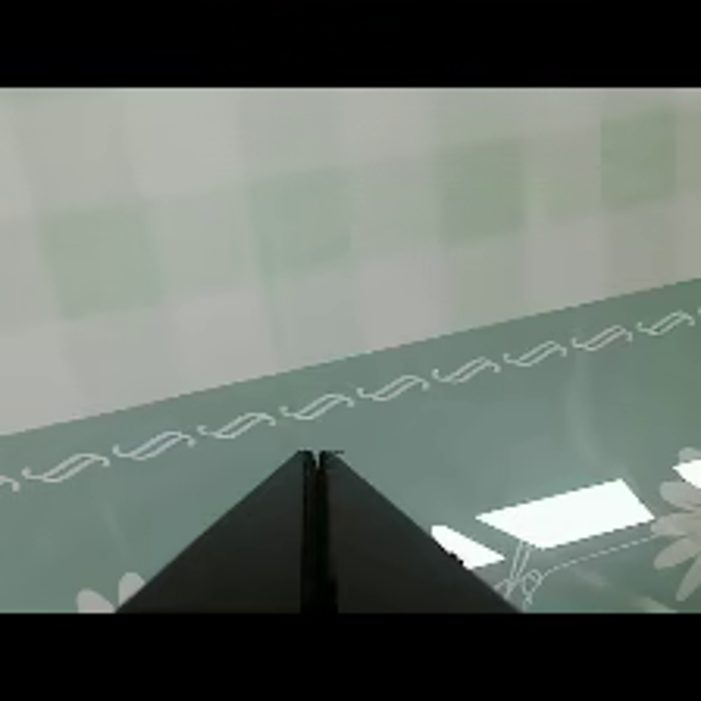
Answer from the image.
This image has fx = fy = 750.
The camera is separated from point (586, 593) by 0.386 m.
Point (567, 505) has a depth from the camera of 0.369 m.
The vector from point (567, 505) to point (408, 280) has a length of 0.144 m.
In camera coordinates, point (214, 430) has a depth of 0.309 m.
